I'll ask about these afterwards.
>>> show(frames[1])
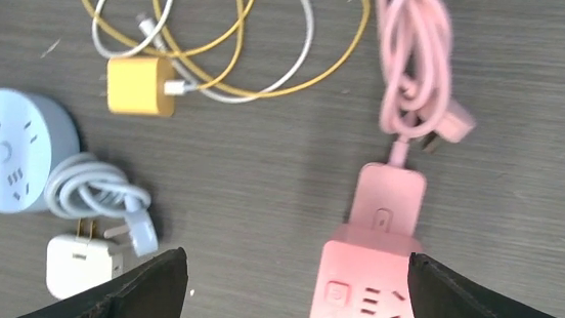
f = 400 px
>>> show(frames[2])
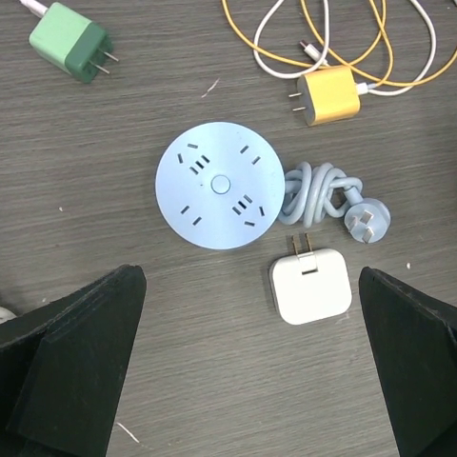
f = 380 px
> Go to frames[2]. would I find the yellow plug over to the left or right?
right
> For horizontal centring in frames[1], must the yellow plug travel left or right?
right
